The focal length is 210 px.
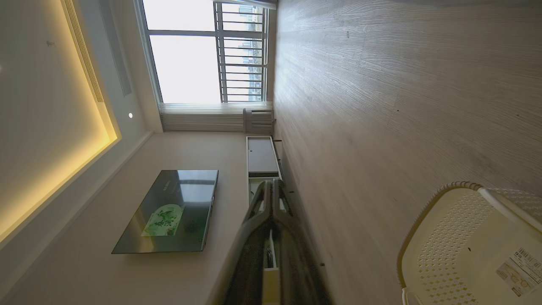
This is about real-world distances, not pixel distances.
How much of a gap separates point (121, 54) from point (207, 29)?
149.2 centimetres

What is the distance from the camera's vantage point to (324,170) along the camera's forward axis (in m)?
1.360

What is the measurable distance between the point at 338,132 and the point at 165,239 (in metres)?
1.688

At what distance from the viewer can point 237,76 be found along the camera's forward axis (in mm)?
3922

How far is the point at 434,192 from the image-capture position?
54.4 cm

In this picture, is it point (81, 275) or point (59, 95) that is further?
point (59, 95)

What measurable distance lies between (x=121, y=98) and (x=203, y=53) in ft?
5.197

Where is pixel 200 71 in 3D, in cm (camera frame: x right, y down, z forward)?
(-133.3, -152.1, 396.3)

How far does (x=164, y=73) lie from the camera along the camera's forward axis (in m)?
4.000

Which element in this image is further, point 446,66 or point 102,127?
point 102,127

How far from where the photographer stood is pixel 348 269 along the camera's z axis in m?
1.079

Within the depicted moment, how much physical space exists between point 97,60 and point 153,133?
1.458 meters

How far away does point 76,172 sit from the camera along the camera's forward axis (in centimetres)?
235.1

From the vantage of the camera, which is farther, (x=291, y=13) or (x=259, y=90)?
(x=259, y=90)

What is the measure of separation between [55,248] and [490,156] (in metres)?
2.930

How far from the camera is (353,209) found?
100.1 cm

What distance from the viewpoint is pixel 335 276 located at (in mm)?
1262

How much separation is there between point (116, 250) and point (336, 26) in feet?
7.537

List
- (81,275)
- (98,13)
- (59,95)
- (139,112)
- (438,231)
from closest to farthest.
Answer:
(438,231)
(81,275)
(59,95)
(98,13)
(139,112)

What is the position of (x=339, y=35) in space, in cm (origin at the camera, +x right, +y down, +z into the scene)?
(35.6, -59.8, 107.0)

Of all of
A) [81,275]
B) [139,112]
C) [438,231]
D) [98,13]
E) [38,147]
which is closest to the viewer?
[438,231]

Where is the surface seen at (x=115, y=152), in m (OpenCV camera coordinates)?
(-2.335, 0.013, 3.118)

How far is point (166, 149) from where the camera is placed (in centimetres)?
339.9
